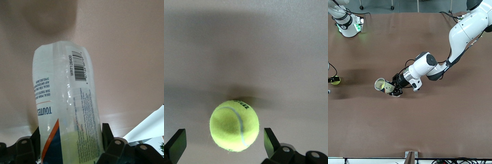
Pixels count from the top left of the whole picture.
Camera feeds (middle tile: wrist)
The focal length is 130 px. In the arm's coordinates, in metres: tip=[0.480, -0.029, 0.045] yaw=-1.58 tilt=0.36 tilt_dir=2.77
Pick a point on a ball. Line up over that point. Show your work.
Ball: at (234, 125)
Going straight down, the gripper lands at: (225, 130)
Error right in the image ≈ 0.013 m
Error up in the image ≈ 0.012 m
Image right, in the arm's axes = (cos(yaw), sin(yaw)) = (cos(-1.58), sin(-1.58)) = (-0.009, -1.000)
Image up, in the arm's axes = (-sin(yaw), cos(yaw)) = (1.000, -0.009)
Move = error right × image right + error up × image up = 0.013 × (-0.009, -1.000) + 0.012 × (1.000, -0.009) = (0.012, -0.013) m
Goal = tip + move = (0.480, -0.029) + (0.012, -0.013) = (0.492, -0.042) m
Distance to move = √(0.012² + (-0.013)²) = 0.018 m
Lined up to begin with (within 0.02 m)? 0.018 < 0.02, so yes
